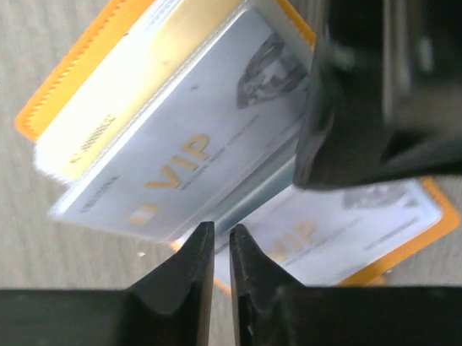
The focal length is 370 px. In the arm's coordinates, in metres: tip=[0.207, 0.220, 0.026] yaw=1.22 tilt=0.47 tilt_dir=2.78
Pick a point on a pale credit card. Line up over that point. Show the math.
Pale credit card: at (222, 117)
Spot straight below the gripper: (219, 229)
Error right in the picture ≈ 0.001 m
Error up in the picture ≈ 0.049 m
Picture right, in the arm's axes = (cos(yaw), sin(yaw)) = (cos(1.22), sin(1.22)) = (0.344, 0.939)
Picture up, in the arm's axes = (-sin(yaw), cos(yaw)) = (-0.939, 0.344)
Move = error right * picture right + error up * picture up = 0.001 * (0.344, 0.939) + 0.049 * (-0.939, 0.344) = (-0.046, 0.018) m
Target = tip + move = (0.207, 0.220) + (-0.046, 0.018) = (0.161, 0.238) m
Length of the move = sqrt((-0.046)^2 + 0.018^2) = 0.049 m
Lined up to begin with (within 0.02 m)? 0.049 >= 0.02, so no
